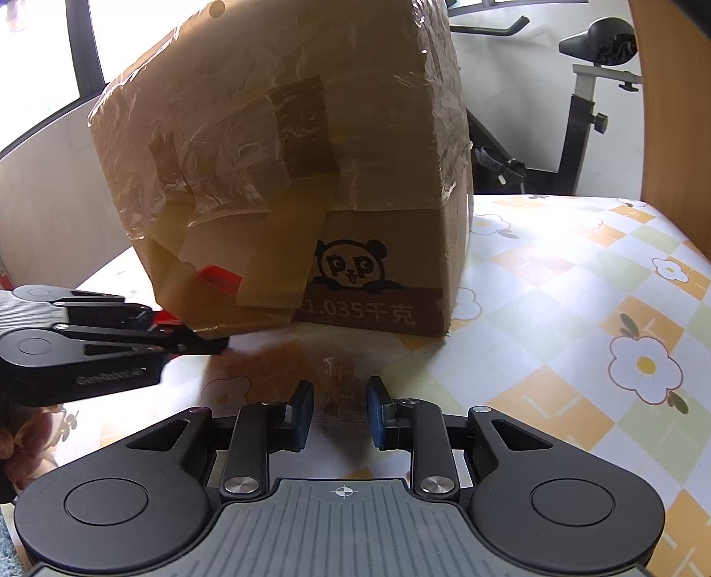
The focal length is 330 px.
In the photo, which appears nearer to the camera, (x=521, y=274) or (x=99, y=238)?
(x=521, y=274)

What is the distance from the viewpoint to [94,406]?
0.721ft

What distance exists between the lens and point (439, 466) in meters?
0.066

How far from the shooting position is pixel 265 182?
179 mm

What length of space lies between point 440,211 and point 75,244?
4.553ft

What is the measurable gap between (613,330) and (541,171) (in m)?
0.875

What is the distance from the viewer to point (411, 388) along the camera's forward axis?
0.592ft

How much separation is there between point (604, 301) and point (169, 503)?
27.3cm

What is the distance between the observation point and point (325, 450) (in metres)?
0.159

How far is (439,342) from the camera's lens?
203mm

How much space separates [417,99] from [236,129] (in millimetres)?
102

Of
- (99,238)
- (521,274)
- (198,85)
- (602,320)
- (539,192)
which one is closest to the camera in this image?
(198,85)

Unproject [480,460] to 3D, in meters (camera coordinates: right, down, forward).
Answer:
(0.037, 0.039, 0.076)

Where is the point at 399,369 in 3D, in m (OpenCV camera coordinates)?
(0.035, 0.034, 0.193)

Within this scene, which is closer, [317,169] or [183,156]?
[317,169]

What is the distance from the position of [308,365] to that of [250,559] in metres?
0.172

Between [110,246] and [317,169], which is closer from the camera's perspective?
[317,169]

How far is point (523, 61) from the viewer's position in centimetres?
82.1

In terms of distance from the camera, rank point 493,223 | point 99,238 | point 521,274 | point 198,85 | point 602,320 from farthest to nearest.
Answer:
point 99,238 → point 493,223 → point 521,274 → point 602,320 → point 198,85

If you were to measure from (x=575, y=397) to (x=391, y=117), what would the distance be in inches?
6.74

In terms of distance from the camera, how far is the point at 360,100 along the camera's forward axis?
5.23 inches

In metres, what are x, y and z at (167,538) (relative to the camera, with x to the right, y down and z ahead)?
(-0.030, 0.039, 0.041)

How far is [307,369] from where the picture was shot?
8.25 inches
